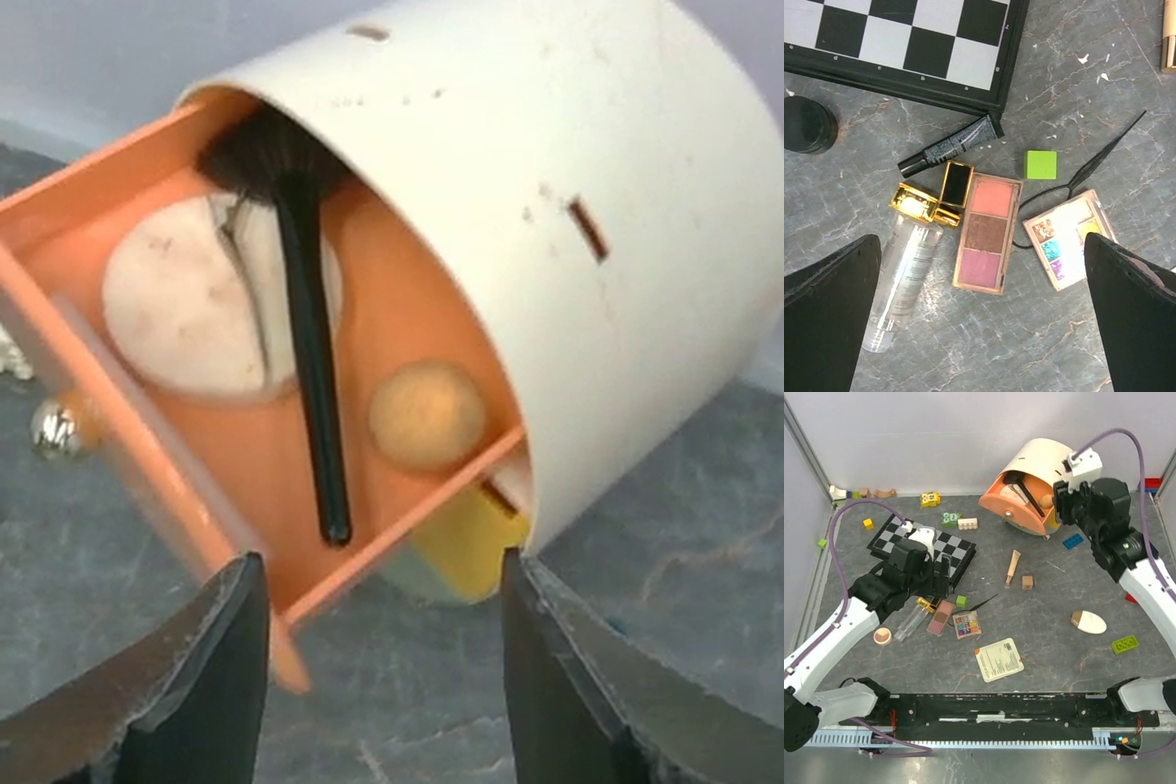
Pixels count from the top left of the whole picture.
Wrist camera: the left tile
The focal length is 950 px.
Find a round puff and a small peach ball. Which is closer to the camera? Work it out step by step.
Round puff: at (183, 303), depth ≈ 34.4 cm
Small peach ball: at (430, 412), depth ≈ 31.0 cm
Depths: 31.0 < 34.4
Closer: small peach ball
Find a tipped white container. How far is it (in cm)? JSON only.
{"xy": [565, 183], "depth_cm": 31.8}
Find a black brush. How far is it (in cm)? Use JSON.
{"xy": [309, 347], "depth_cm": 32.7}
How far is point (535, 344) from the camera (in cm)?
30.5
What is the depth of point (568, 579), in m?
0.522
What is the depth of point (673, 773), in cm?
6.6
